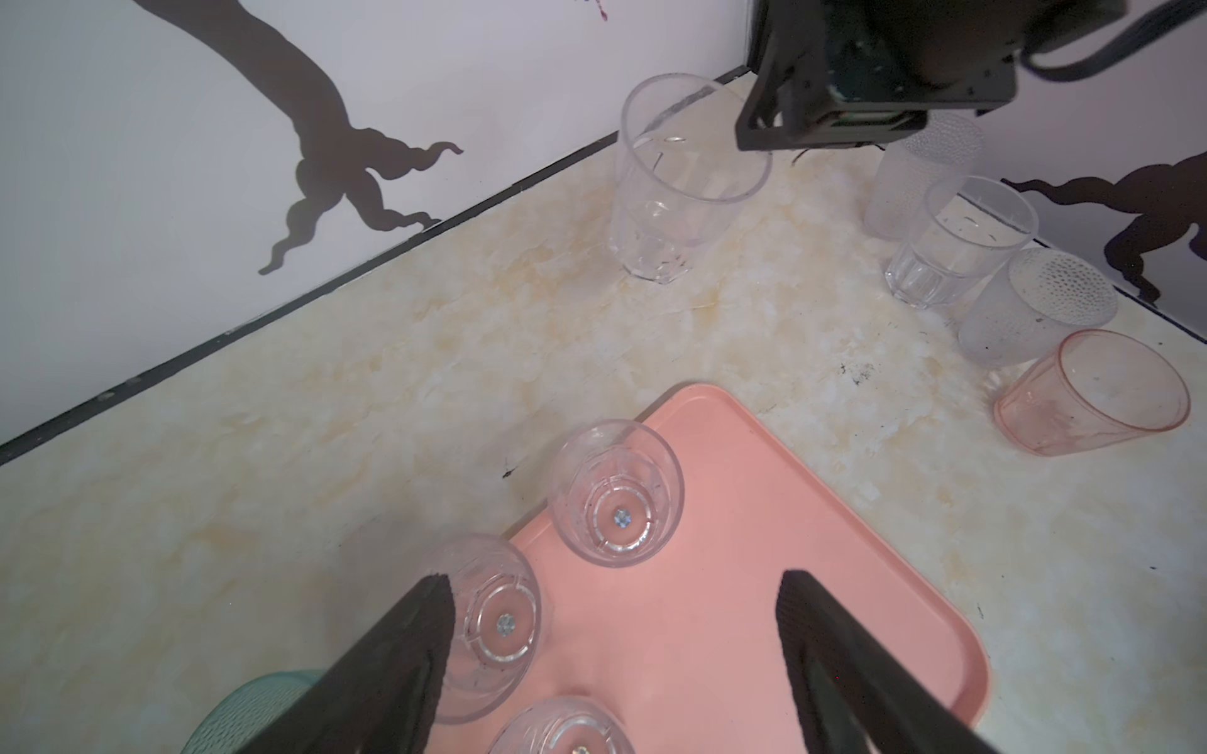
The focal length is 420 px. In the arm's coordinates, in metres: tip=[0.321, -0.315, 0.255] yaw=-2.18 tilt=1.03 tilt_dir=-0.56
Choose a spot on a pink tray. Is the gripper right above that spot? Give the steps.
Pink tray: pixel (664, 637)
Where the gripper would land: (631, 631)
Error right in the image: about 0.023 m
Error up in the image: about -0.003 m
Image right, in the arm's axes = (cos(yaw), sin(yaw)) = (cos(-2.18), sin(-2.18)) = (-0.572, -0.820)
Image up, in the arm's axes = (-sin(yaw), cos(yaw)) = (0.820, -0.572)
Move = error right * image right + error up * image up = 0.023 * (-0.572, -0.820) + (-0.003) * (0.820, -0.572) = (-0.016, -0.017) m
New position = tip + move = (0.321, -0.315) + (-0.016, -0.017) = (0.305, -0.332) m
Length of the move = sqrt((-0.016)^2 + (-0.017)^2) = 0.023 m
Lined up (within 0.02 m)? 0.023 >= 0.02, so no
